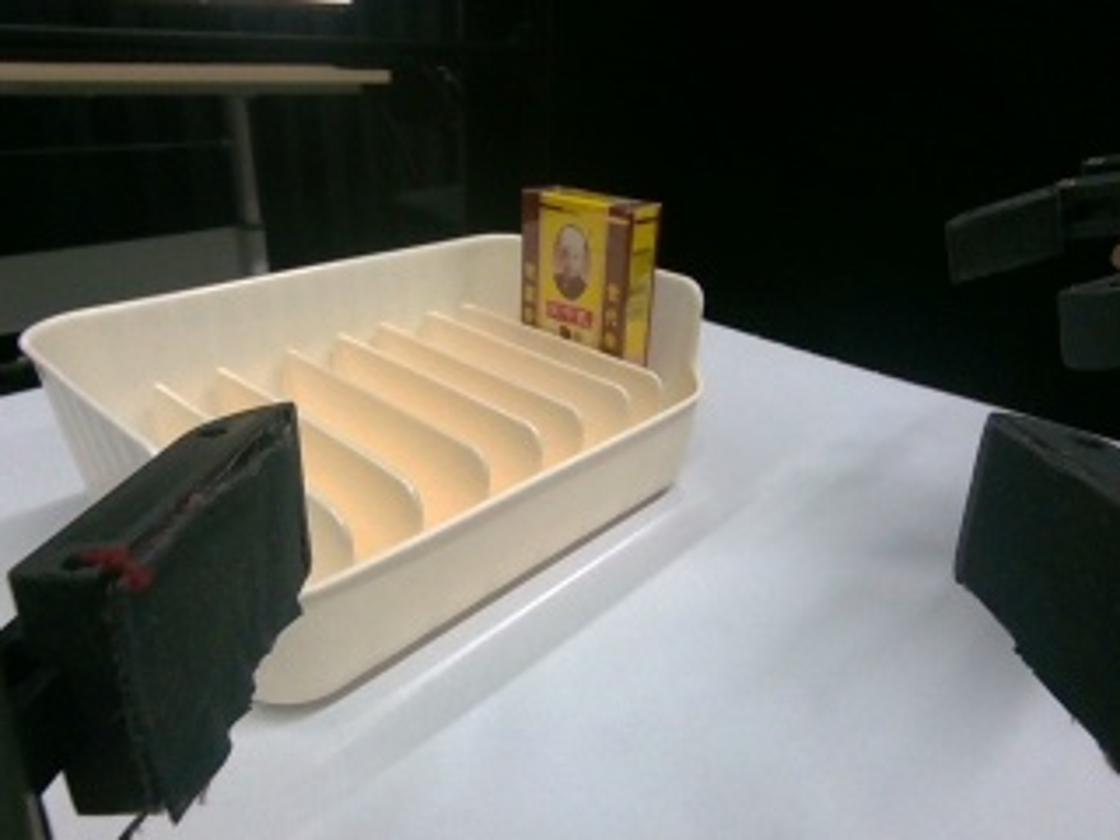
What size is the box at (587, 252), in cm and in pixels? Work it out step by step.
True size ≈ 6.3 cm
Opposite edges: (580, 339), (592, 193)
Size in the image = √((592 − 580)² + (339 − 193)²) = 146 px
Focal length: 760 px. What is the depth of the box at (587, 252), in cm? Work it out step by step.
Depth = focal length × true size ÷ size in the image = 760 × 6.3 ÷ 146 = 32.8 cm
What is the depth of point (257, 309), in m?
0.306
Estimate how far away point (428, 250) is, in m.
0.366
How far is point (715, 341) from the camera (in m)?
0.539
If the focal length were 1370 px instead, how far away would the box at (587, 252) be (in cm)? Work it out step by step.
Depth = focal length × true size ÷ size in the image = 1370 × 6.3 ÷ 146 = 59.1 cm
